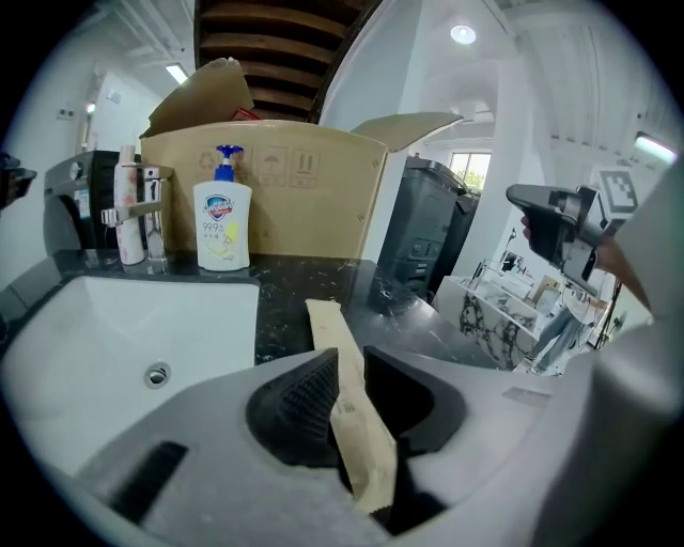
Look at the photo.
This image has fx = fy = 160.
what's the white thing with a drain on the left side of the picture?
a sink basin
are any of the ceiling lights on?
yes, there are ceiling lights on.
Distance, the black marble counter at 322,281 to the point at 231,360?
about 18.9 centimetres
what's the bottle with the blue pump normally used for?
it's normally used to dispense soap for washing hands.
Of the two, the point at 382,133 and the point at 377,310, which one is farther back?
the point at 382,133
